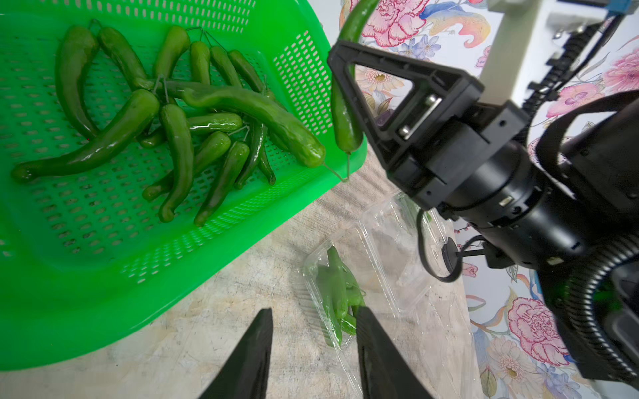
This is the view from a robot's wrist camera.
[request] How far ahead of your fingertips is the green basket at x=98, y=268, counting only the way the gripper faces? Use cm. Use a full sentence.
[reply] Only counting the approach direction, the green basket at x=98, y=268 is forward of the fingertip plane by 6.2 cm.
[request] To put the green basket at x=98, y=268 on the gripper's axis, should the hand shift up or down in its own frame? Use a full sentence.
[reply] In the end effector's frame, the vertical direction toward the green basket at x=98, y=268 is down.
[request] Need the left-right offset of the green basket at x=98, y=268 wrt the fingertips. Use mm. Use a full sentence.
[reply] Seen from the wrist camera, the green basket at x=98, y=268 is offset from the fingertips by 161 mm to the left.
